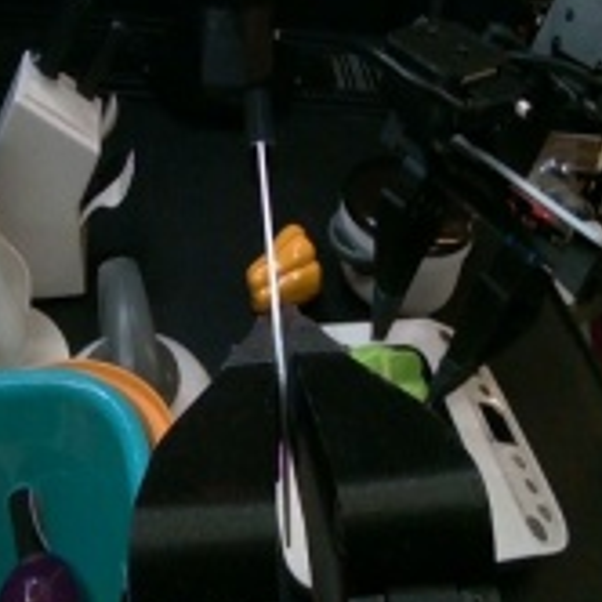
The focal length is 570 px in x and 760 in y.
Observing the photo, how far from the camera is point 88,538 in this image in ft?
0.817

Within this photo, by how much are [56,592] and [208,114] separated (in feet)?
1.740

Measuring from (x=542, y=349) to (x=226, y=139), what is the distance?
0.385 meters

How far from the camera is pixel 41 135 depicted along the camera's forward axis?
40.4 centimetres

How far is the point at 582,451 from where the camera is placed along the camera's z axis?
1.484ft

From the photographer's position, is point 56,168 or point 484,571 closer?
point 484,571

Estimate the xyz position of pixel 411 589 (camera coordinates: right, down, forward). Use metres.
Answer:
(0.014, 0.027, 0.075)

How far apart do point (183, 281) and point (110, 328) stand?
0.235 meters

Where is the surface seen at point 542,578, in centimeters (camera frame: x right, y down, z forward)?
(15.4, 13.3, 38.3)

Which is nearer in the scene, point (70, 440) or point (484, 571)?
point (484, 571)

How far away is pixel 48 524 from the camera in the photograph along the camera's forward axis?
9.94 inches

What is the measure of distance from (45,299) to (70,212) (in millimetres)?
72

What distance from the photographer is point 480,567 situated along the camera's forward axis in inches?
2.98

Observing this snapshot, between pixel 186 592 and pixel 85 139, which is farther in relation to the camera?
pixel 85 139

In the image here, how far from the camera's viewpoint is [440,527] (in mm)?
76

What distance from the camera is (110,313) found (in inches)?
11.18

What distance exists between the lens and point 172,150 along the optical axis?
0.646 m
